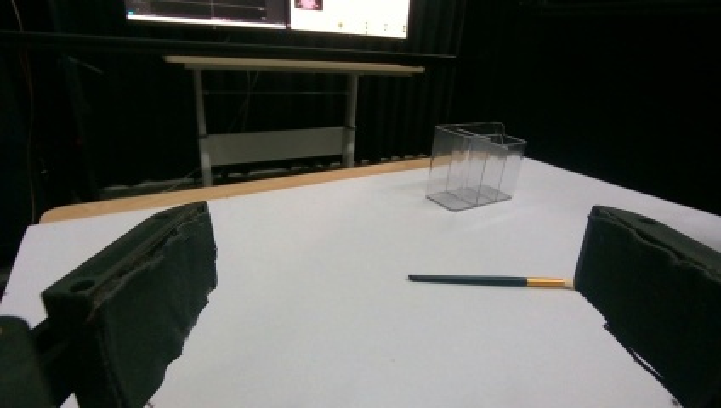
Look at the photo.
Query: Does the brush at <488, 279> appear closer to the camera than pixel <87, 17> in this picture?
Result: yep
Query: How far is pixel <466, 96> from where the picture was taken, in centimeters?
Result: It's about 156.6cm away.
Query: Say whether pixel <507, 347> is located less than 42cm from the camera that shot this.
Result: yep
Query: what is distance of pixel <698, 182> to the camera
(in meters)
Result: It's roughly 0.677m from the lens.
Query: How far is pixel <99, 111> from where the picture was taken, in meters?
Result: About 1.763m.
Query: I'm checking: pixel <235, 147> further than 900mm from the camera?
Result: yep
